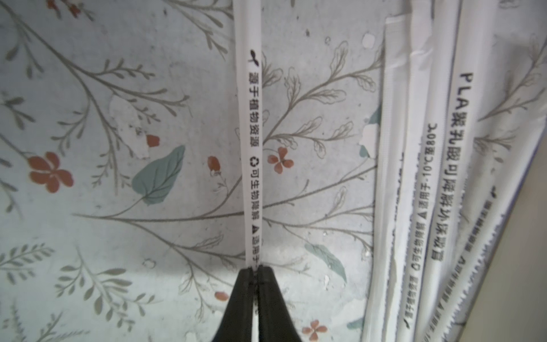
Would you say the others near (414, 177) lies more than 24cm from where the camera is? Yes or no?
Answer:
no
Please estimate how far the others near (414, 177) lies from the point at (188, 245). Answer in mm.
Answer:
118mm
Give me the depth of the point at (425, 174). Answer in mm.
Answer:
94mm
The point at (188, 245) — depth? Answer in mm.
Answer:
97mm
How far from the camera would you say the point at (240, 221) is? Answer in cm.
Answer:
9.6cm
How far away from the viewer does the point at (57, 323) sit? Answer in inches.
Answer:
4.1in
